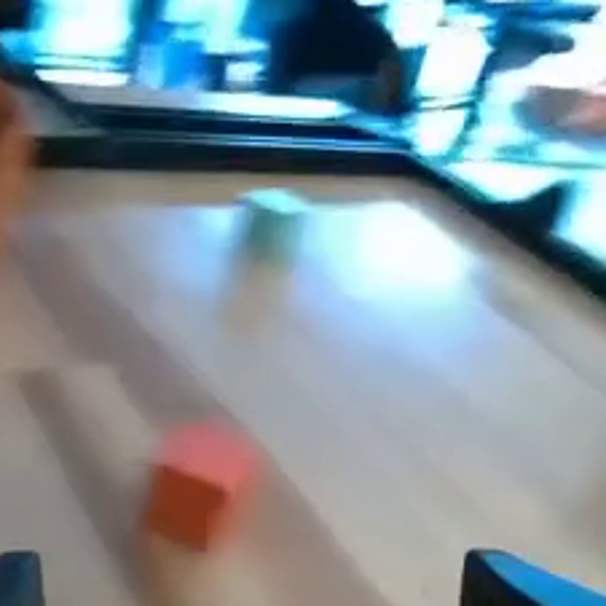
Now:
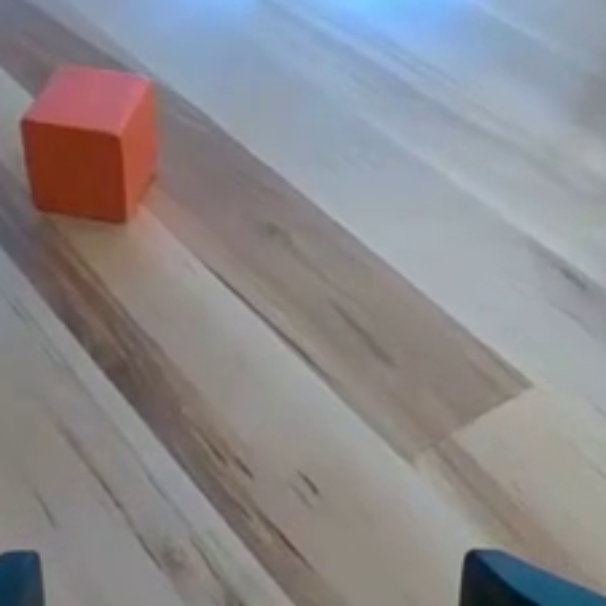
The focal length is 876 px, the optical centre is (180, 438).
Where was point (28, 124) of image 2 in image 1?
[156, 464]
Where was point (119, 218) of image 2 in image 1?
[203, 549]
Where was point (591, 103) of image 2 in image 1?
[589, 529]
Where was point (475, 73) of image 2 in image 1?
[499, 482]
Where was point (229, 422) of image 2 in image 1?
out of view
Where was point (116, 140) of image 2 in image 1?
[225, 494]
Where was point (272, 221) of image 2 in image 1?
[328, 579]
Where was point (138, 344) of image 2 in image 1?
out of view
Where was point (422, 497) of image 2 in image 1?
out of view
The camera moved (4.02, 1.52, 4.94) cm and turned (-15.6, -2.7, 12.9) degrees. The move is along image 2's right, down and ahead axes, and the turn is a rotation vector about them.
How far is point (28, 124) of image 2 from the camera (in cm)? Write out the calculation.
Match in image 1: (156, 464)
Lens distortion: small
Without the rotation = (156, 464) rotated by (15.6, 2.7, -12.9) degrees = (176, 223)
Parallax in x = 176 - 28 = 148 px
Pixels from centre = 176 - 180 = -4 px
Depth = (focal length × move right - pixels from centre × move ahead) / parallax = (876 × 4.02 - (-4) × 4.94) / 148 = (3521.52 - (-19.76)) / 148 = 3541.28 / 148 = 23.9 cm
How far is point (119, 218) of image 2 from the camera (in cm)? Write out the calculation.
Match in image 1: (203, 549)
Lens distortion: small
Without the rotation = (203, 549) rotated by (15.6, 2.7, -12.9) degrees = (242, 298)
Parallax in x = 242 - 119 = 123 px
Pixels from centre = 242 - 180 = 62 px
Depth = (focal length × move right - pixels from centre × move ahead) / parallax = (876 × 4.02 - 62 × 4.94) / 123 = (3521.52 - 306.28) / 123 = 3215.24 / 123 = 26.1 cm
